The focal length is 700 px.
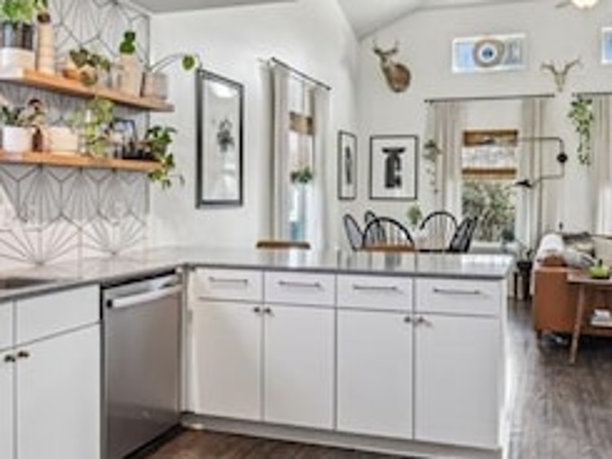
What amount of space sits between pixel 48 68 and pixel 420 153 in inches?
264

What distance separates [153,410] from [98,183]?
4.20ft

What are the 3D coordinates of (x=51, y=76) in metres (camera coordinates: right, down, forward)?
(-1.14, -0.70, 3.18)

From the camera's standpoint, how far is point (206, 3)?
157 inches

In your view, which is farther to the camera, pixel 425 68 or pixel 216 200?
pixel 425 68

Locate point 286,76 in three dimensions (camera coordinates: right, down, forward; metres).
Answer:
(-0.18, -1.45, 6.47)

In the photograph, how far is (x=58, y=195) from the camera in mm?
3575

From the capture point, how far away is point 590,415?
3.92 m

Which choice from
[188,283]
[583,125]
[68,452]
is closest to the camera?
[68,452]

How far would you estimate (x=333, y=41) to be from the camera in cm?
808

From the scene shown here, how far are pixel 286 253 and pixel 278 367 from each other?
2.74 feet

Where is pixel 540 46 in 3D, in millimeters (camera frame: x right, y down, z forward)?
(2996, -2352, 8677)

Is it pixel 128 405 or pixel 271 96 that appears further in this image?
pixel 271 96

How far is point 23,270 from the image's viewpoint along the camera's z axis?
3.23 m

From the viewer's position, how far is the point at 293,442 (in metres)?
3.51

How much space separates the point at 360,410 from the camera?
334 centimetres

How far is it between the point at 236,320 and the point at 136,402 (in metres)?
0.60

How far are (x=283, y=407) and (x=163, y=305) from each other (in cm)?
77

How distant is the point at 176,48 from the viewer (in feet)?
14.9

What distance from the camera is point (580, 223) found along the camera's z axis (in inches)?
336

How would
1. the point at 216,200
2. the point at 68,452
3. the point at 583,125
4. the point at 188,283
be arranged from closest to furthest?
the point at 68,452 < the point at 188,283 < the point at 216,200 < the point at 583,125

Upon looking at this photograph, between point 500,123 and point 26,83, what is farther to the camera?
point 500,123

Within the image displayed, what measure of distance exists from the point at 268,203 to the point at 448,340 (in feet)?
10.9
